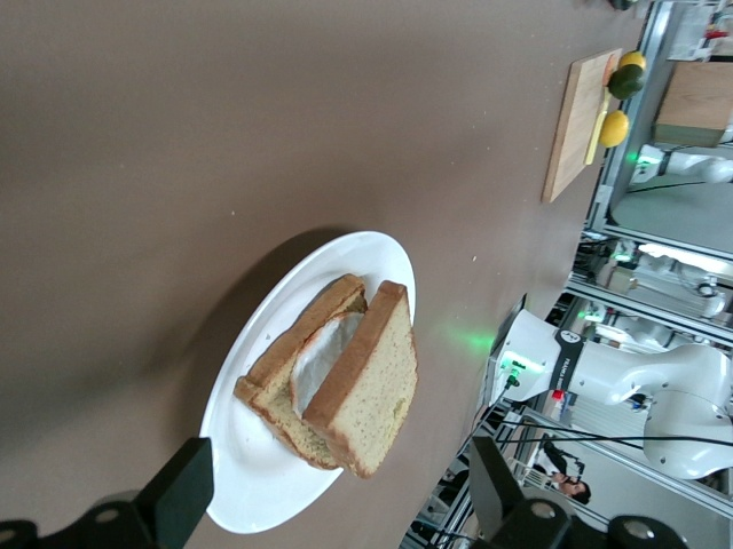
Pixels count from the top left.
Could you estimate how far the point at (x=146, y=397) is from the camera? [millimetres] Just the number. 232
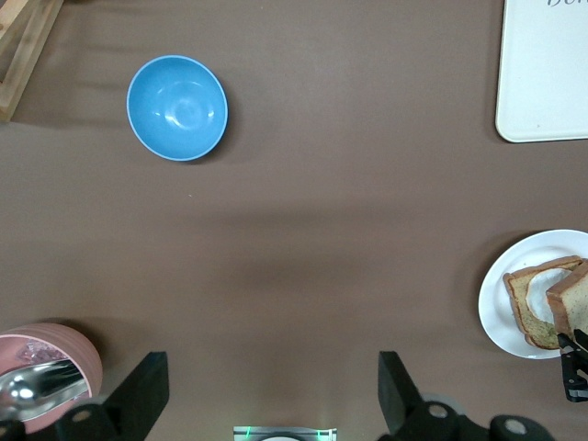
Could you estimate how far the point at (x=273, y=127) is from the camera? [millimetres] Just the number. 529
